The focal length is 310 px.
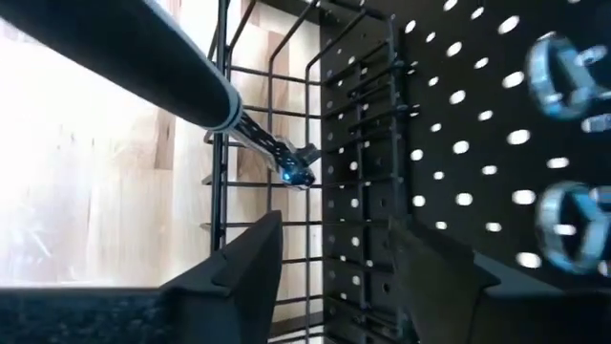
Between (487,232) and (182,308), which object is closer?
(182,308)

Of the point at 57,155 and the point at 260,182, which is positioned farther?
the point at 260,182

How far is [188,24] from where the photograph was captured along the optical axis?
22.1 centimetres

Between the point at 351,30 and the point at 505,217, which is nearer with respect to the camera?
the point at 505,217

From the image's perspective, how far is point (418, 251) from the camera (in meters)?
0.082

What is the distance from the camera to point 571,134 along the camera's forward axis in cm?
11.6

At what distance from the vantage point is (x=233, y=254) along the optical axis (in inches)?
2.82

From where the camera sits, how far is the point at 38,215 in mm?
167

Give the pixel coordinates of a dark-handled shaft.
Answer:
(272, 153)

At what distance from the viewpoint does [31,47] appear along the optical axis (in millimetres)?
172

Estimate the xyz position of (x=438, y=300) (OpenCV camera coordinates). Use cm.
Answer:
(3.1, 3.0, 7.3)

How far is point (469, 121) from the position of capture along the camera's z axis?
0.150m

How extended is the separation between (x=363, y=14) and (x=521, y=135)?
13.3 cm

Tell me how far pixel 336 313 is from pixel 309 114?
0.509 ft

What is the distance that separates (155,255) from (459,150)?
192mm

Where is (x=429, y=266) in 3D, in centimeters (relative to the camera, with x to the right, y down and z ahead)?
(3.0, 2.3, 7.7)

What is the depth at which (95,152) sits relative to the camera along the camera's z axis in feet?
0.605

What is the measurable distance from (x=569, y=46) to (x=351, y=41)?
13.5 centimetres
